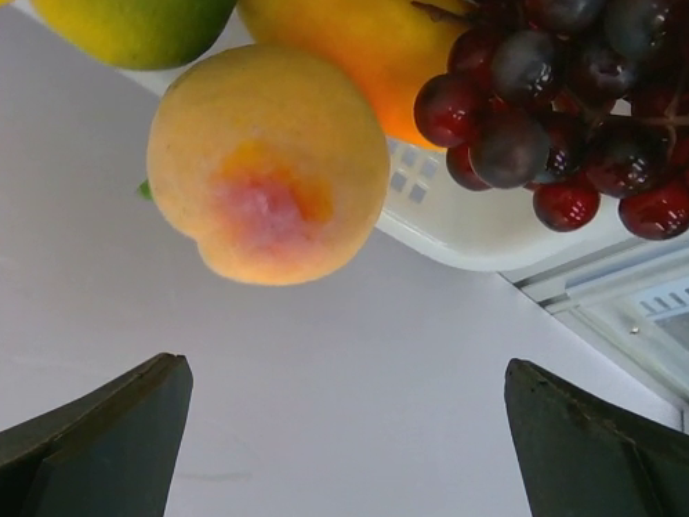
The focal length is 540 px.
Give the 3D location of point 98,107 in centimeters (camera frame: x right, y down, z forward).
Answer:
(-12.1, -7.4, 27.4)

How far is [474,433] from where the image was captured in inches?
13.40

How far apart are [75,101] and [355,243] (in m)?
0.18

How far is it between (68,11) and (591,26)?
0.14 metres

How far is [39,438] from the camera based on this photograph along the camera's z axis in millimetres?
83

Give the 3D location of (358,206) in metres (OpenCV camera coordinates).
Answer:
(0.004, -0.015, 0.158)

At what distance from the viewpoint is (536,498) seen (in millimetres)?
119

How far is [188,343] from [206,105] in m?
0.14

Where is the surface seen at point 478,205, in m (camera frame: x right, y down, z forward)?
(0.059, -0.023, 0.237)

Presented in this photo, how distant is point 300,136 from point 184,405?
0.08 meters

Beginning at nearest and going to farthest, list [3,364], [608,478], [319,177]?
1. [608,478]
2. [319,177]
3. [3,364]

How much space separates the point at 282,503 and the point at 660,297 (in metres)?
0.30

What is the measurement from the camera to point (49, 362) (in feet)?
0.74

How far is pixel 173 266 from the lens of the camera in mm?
270

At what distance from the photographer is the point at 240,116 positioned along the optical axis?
14.6 cm

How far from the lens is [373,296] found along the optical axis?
1.093 feet

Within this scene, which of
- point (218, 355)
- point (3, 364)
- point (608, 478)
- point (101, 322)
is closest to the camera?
point (608, 478)

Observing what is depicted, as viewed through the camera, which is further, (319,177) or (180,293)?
(180,293)

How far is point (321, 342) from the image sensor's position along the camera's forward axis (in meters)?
0.30

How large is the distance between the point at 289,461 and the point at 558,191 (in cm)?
18.6

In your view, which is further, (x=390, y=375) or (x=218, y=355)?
(x=390, y=375)

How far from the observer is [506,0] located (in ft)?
0.45

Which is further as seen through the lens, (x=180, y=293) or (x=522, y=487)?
(x=522, y=487)
